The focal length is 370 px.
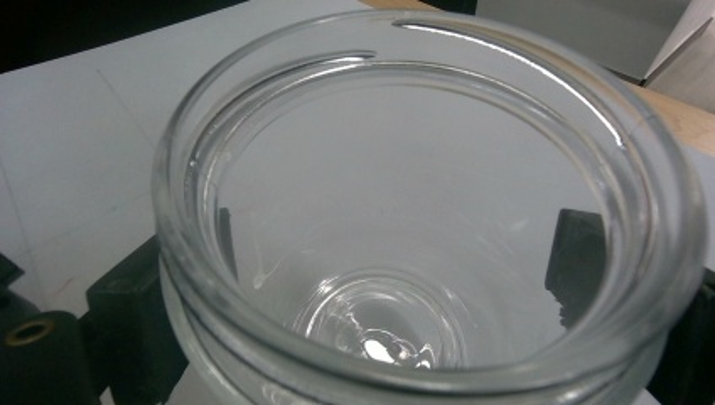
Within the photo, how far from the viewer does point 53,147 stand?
28.3 cm

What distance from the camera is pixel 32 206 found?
0.244 metres

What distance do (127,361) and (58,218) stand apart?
234mm

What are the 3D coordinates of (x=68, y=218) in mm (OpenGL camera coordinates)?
(-188, -11, -237)

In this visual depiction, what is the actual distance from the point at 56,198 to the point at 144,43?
21.7 cm

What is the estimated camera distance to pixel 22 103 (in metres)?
0.321

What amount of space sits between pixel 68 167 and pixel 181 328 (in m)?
0.271

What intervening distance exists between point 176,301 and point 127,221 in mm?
198

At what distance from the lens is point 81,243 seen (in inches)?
8.77

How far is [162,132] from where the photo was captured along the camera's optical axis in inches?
11.53

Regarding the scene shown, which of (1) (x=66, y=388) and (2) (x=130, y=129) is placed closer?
(1) (x=66, y=388)

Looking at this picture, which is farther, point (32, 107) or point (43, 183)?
point (32, 107)

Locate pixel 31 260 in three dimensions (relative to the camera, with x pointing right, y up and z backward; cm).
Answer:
(-19.3, -3.5, -21.6)

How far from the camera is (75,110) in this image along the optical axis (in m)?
0.312

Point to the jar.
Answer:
[422, 220]

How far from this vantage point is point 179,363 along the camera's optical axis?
7.1cm

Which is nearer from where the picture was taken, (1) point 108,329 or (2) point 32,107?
(1) point 108,329

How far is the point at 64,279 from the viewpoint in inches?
8.14
